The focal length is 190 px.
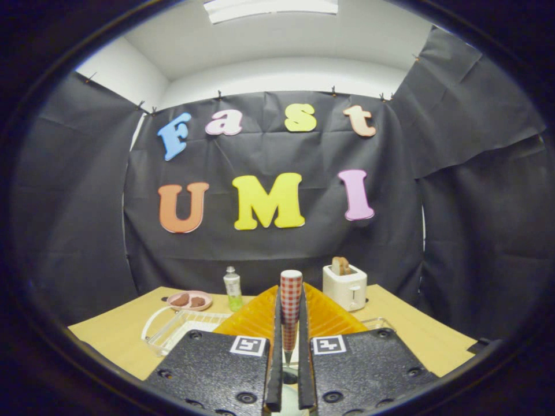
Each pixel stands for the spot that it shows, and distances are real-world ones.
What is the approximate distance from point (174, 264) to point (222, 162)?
692 mm

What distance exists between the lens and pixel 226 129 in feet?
3.206

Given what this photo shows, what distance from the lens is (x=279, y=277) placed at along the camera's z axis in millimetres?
857

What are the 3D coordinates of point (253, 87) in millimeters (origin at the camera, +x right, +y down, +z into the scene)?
(-194, -995, 1057)

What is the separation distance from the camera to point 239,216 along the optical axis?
0.906 m

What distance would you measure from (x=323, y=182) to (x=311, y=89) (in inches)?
32.65

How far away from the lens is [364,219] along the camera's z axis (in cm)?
89.4

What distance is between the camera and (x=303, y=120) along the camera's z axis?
998 mm

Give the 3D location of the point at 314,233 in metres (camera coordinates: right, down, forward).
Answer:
(0.181, 0.140, 0.889)

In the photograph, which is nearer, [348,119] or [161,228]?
[161,228]

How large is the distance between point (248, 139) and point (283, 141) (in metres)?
0.194

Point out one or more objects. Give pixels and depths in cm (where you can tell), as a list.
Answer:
- white toaster [344,287]: 53.9 cm
- worktop [107,335]
- small bottle [232,289]: 62.0 cm
- spoon [291,300]
- small pink dish [189,300]: 67.0 cm

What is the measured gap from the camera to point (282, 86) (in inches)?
41.52

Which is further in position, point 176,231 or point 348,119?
point 348,119

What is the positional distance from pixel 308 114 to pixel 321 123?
108 millimetres

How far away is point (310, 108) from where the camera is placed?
1.013m

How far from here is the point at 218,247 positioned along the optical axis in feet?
2.888
